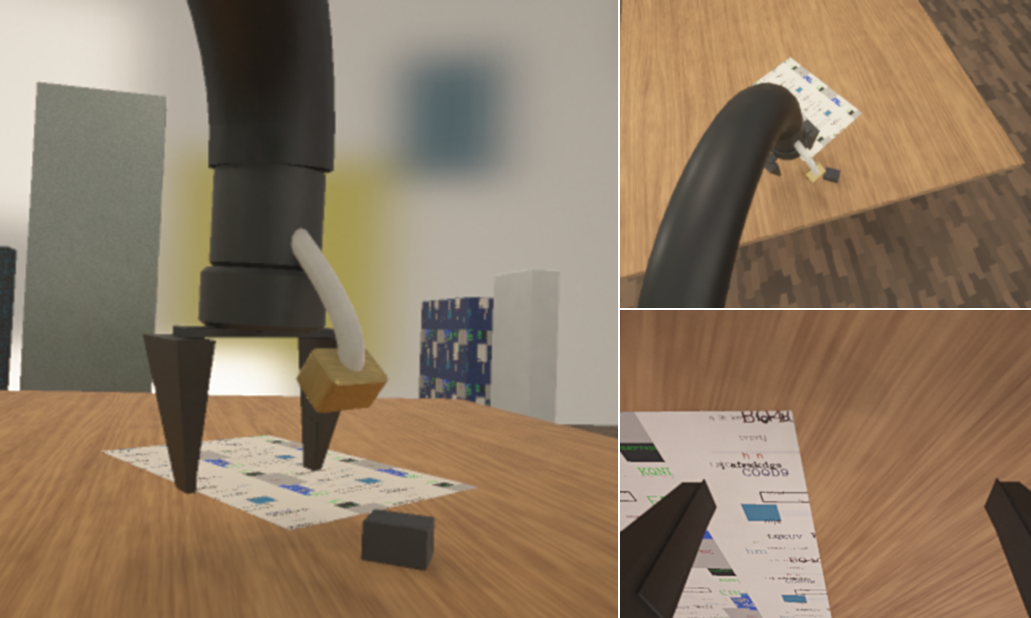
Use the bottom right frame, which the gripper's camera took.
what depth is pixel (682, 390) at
11.0 cm from the camera.

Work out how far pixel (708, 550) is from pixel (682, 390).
Approximately 12.2 cm.

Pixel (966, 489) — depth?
That's 13.4 cm.

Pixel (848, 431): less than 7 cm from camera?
No

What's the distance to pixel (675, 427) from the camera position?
The depth is 12.4 cm.

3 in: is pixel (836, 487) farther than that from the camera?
Yes

